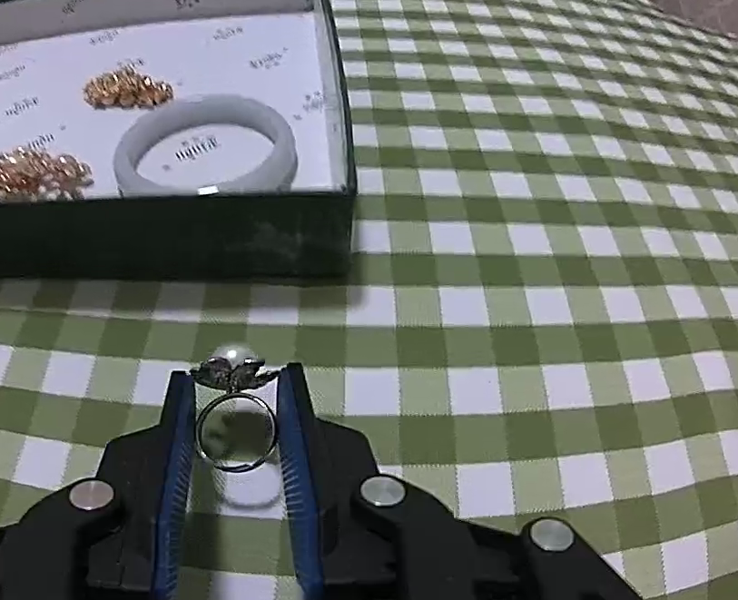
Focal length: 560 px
Between the spot at pixel 414,138 and the spot at pixel 559,529, the more distant from the lens is the spot at pixel 414,138.
In terms of distance to the camera, between the spot at pixel 245,412 and the spot at pixel 693,314 the larger belongs to the spot at pixel 693,314.
Along the camera's viewing axis, the spot at pixel 579,293 is 0.178 metres out.
The spot at pixel 298,110 appears at a camera distance of 0.228 metres.
Looking through the camera, the spot at pixel 629,479 is about 0.138 metres away.
Measured point to point, the spot at pixel 414,138 and the spot at pixel 245,412 are 0.136 metres apart.
